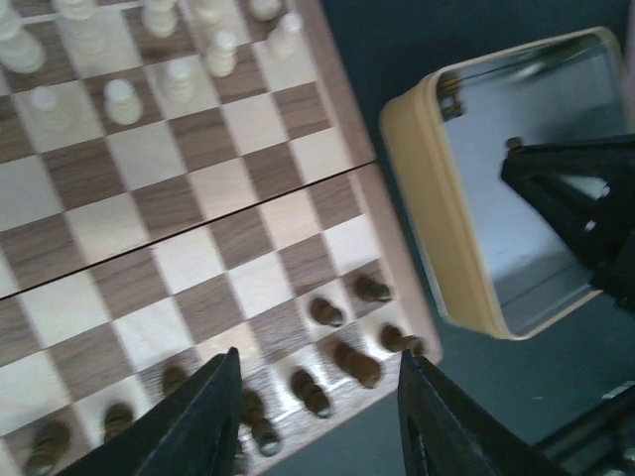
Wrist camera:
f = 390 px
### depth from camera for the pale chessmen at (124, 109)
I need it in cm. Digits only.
18.4

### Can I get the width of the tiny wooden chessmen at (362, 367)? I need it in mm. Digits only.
14

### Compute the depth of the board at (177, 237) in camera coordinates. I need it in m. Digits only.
0.205

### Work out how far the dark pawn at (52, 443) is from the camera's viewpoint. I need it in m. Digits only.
0.172

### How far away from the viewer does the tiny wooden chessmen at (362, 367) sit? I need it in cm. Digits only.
21.1

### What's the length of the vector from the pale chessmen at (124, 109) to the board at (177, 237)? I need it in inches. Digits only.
2.6

